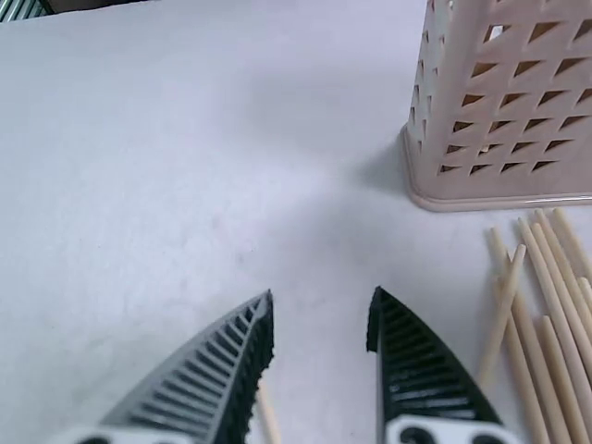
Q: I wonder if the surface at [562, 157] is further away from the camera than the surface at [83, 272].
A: Nope.
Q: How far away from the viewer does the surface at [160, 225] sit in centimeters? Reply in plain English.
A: The z-distance from the camera to the surface at [160, 225] is 28.4cm.
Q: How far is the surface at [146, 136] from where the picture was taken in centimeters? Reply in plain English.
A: Relative to the camera, the surface at [146, 136] sits at a depth of 33.0cm.
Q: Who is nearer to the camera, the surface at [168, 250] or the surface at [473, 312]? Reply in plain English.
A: From the camera's viewpoint, the closer of the surface at [168, 250] and the surface at [473, 312] is the surface at [473, 312].
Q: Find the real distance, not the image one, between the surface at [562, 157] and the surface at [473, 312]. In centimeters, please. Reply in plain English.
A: The segment joining the surface at [562, 157] and the surface at [473, 312] has a length of 10.0cm.
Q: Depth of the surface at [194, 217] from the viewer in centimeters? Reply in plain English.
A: The distance from the camera to the surface at [194, 217] comes out to 28.5cm.
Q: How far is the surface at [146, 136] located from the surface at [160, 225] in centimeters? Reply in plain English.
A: The distance from the surface at [146, 136] to the surface at [160, 225] is 8.7cm.
